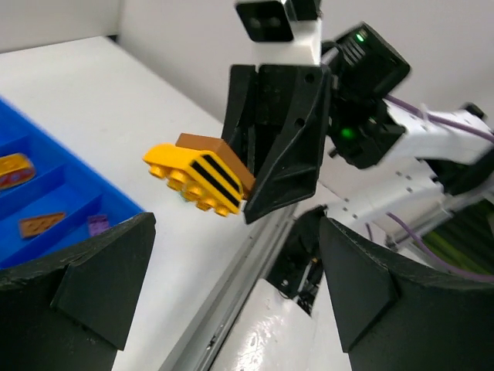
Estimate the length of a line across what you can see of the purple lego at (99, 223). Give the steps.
Actual size: about 3.0 cm
Endpoints: (89, 226), (108, 222)
Size in the image = sqrt((108 - 89)^2 + (226 - 222)^2) = 19 px
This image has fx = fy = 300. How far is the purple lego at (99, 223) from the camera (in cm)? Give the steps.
Depth = focal length * actual size / size in the image = 300 * 3.0 / 19 = 47.4 cm
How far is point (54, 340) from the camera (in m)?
0.07
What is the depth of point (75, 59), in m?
0.77
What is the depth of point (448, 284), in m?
0.07
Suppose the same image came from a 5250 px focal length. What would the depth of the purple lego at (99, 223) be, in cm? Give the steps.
Depth = focal length * actual size / size in the image = 5250 * 3.0 / 19 = 828.9 cm
